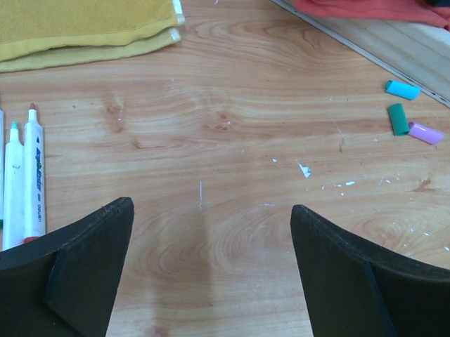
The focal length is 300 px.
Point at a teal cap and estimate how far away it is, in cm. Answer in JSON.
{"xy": [401, 90], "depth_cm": 29.5}
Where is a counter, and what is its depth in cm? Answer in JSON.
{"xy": [219, 90], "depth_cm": 27.3}
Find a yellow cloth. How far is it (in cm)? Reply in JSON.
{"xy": [35, 28], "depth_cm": 25.1}
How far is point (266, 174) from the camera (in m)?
0.255
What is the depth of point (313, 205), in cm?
25.3
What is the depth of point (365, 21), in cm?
28.1
